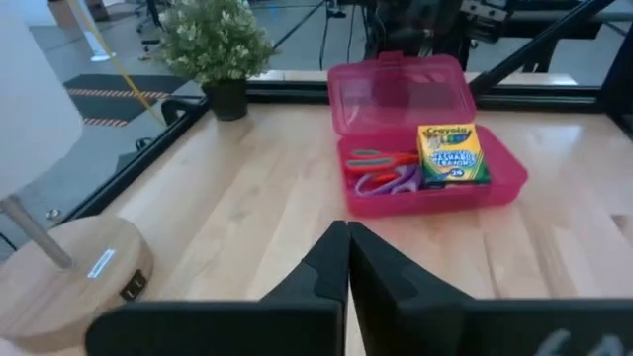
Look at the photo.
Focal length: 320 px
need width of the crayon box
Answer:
0.071 m.
